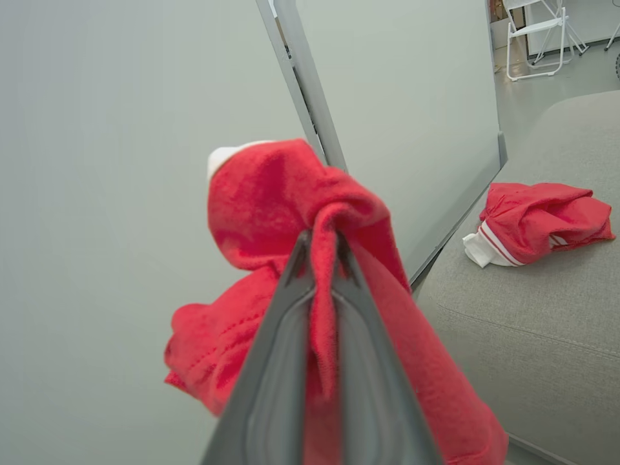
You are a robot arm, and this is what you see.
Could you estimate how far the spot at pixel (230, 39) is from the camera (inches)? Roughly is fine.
21

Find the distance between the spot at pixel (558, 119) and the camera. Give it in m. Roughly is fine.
0.91

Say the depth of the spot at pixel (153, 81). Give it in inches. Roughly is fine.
18

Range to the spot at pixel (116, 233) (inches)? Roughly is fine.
18

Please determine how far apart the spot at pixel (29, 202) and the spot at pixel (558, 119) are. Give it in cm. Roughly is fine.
125

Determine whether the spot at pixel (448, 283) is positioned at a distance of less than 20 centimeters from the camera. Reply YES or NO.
NO

